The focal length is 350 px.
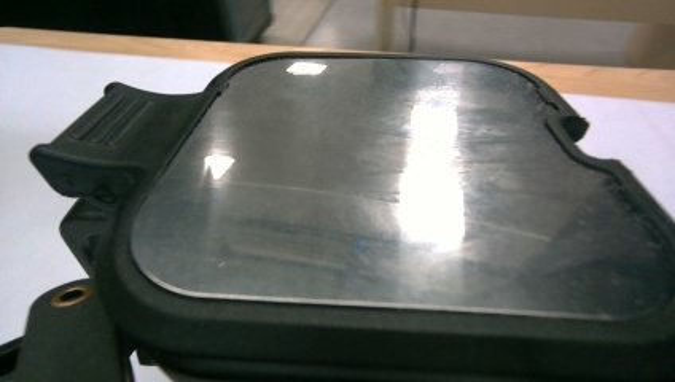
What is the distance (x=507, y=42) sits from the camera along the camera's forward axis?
5.759 feet

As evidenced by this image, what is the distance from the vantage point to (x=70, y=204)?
0.656 feet

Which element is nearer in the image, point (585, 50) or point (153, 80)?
point (153, 80)

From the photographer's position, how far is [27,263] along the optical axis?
0.174m

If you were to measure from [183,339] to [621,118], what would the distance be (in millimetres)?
293

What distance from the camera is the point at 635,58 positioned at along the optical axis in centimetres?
168.2

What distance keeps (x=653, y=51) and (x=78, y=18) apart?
2508 mm

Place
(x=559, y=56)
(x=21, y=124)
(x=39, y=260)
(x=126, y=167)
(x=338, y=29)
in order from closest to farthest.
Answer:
1. (x=126, y=167)
2. (x=39, y=260)
3. (x=21, y=124)
4. (x=559, y=56)
5. (x=338, y=29)

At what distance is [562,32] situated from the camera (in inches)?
70.94

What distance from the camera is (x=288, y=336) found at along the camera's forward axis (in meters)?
0.052

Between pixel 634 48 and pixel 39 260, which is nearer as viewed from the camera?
pixel 39 260

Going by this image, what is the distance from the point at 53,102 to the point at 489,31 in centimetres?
203.9

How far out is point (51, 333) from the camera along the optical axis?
0.199 feet

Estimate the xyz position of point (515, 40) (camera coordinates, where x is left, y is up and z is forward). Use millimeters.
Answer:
(-913, 769, 1761)

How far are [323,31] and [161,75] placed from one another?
1752 mm

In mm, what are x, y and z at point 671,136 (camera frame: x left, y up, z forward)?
(-214, 35, 220)

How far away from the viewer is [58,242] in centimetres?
18.2
